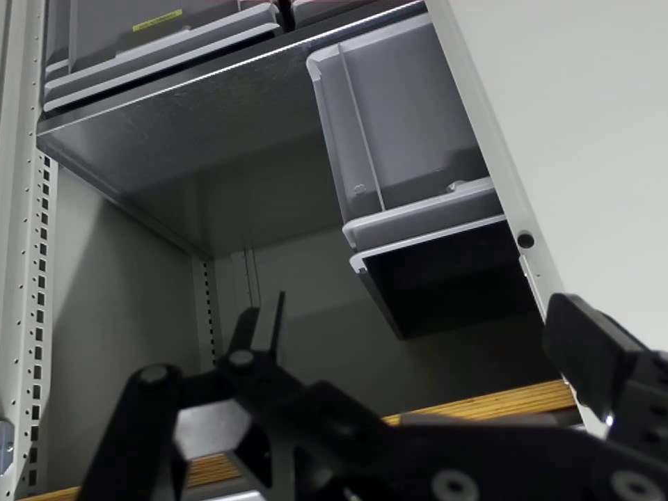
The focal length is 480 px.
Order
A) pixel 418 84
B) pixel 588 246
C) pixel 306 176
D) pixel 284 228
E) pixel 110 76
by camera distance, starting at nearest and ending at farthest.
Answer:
pixel 588 246 < pixel 418 84 < pixel 110 76 < pixel 306 176 < pixel 284 228

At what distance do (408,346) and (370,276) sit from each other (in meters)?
0.519

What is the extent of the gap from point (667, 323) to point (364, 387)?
0.726 m

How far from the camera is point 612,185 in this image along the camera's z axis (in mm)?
455

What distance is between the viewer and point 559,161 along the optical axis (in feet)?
1.554

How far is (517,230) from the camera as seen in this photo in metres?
0.457

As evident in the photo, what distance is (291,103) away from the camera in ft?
2.451

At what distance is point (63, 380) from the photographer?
26.11 inches

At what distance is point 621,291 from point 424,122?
0.283 meters

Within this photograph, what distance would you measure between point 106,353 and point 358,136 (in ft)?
1.785

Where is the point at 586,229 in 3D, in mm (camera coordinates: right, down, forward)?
(233, -20, 447)

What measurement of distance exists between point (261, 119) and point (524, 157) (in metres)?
0.437

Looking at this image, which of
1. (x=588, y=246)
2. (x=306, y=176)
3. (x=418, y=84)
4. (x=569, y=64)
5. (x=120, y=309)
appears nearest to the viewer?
(x=588, y=246)

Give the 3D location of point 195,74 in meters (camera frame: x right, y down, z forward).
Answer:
(-0.200, -0.255, 0.680)

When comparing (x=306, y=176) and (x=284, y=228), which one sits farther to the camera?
(x=284, y=228)

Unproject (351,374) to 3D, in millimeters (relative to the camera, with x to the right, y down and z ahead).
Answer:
(38, 280, 1073)

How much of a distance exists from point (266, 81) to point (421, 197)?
316 millimetres

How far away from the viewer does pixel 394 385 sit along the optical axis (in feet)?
3.440

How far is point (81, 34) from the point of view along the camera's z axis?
0.762m

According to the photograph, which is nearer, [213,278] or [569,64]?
[569,64]

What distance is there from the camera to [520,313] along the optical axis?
3.405 ft

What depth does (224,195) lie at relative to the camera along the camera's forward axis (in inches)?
37.58

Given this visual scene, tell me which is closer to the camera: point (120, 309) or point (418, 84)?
point (418, 84)
